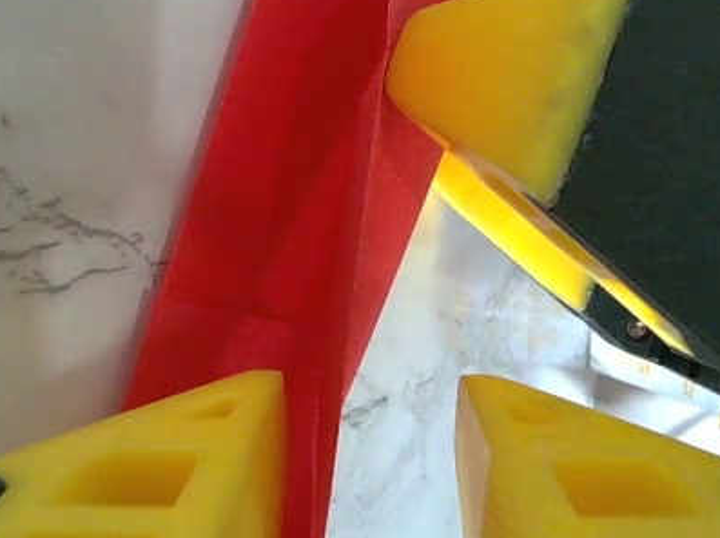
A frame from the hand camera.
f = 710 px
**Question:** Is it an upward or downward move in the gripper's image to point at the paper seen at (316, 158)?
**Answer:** Up

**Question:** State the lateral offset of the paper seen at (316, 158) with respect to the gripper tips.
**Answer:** 0.010 m left

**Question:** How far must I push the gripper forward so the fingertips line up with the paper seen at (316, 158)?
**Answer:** 0.037 m

